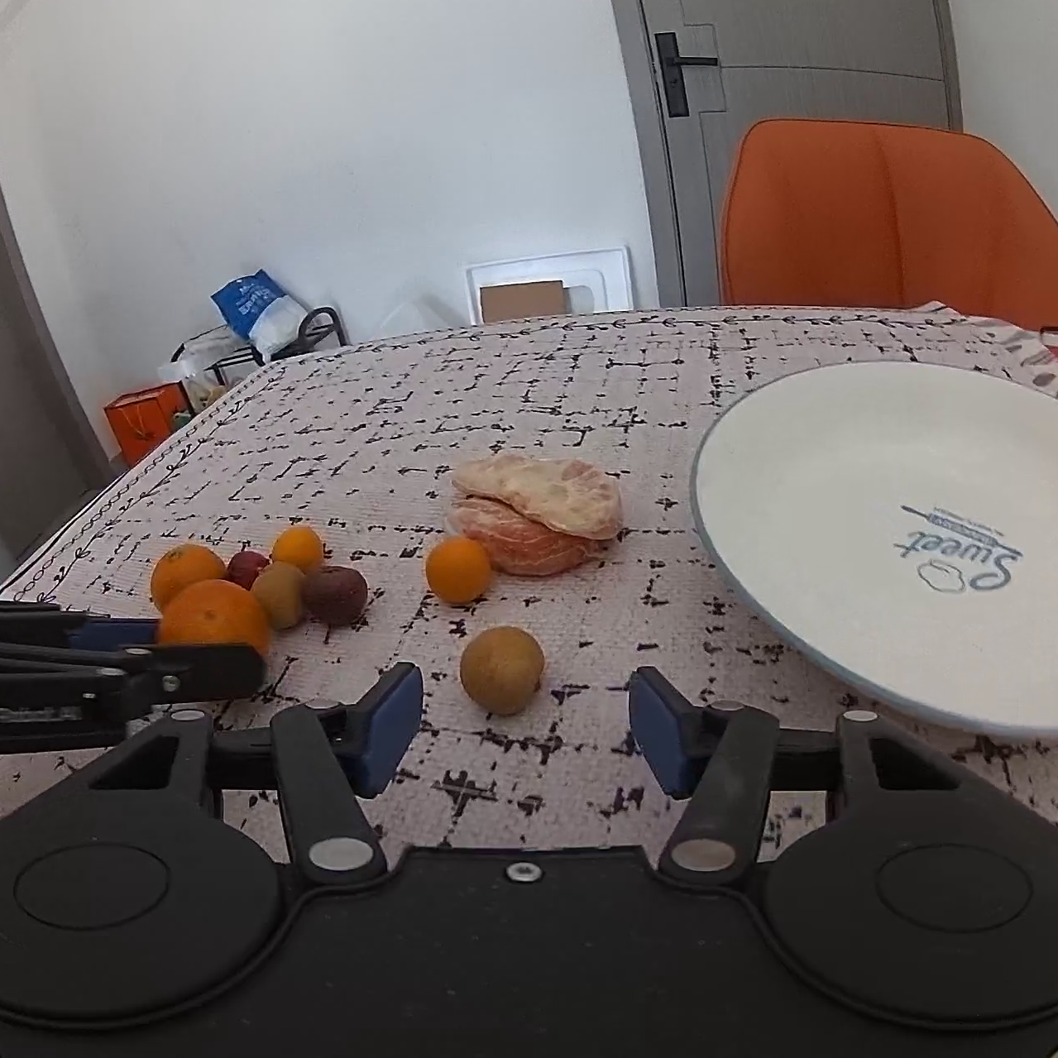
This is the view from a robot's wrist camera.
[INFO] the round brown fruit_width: 1 inch.
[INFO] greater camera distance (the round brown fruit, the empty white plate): The empty white plate.
